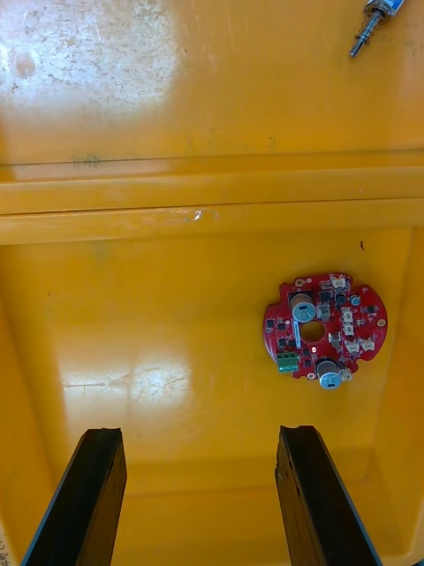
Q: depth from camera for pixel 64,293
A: 25.6 centimeters
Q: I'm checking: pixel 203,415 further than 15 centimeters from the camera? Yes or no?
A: yes
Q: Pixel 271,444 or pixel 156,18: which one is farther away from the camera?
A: pixel 271,444
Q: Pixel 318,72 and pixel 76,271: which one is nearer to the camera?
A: pixel 318,72
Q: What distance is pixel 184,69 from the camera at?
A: 20.6 centimeters
